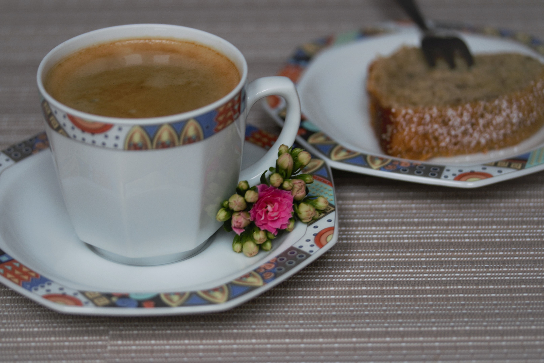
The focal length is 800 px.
[request] Along its longest axis, how long is the coffee with crema?
a. 3 cm
b. 7 cm
c. 5 cm
d. 11 cm
[reply] b. 7 cm
[request] Could a parallel gripper set to 0.76 cm close around the fork tines?
a. No
b. Yes
[reply] a. No
[request] How big is the cup handle at column 289, row 125 along its longest side?
a. 10 cm
b. 4 cm
c. 7 cm
d. 17 cm
[reply] b. 4 cm
[request] Depth comparison between the fork tines and the cup of coffee at column 150, row 135: which is farther?
a. the fork tines
b. the cup of coffee
[reply] a. the fork tines
[request] Width across the cup handle at column 289, row 125, please.
a. 2 cm
b. 1 cm
c. 4 cm
[reply] a. 2 cm
[request] Actual length of the small flower cluster, please.
a. 6 cm
b. 3 cm
c. 4 cm
[reply] c. 4 cm
[request] Can the hand, opened 6 cm, get around the cup of coffee at column 150, row 135?
a. No
b. Yes
[reply] a. No
